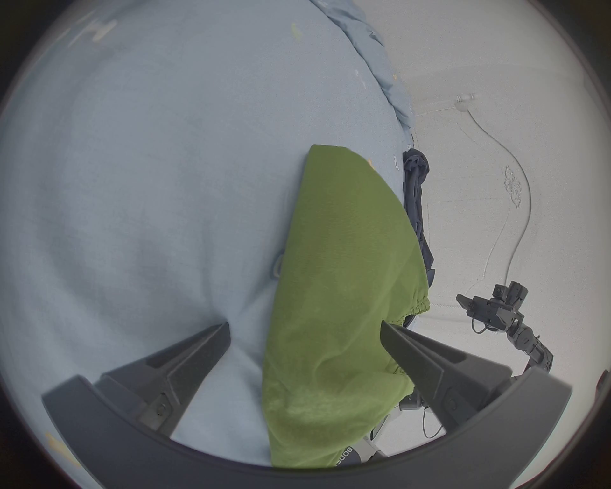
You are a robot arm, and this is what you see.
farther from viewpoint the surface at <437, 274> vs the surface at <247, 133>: the surface at <437, 274>
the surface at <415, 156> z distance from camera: 422 mm
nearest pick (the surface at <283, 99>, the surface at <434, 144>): the surface at <283, 99>
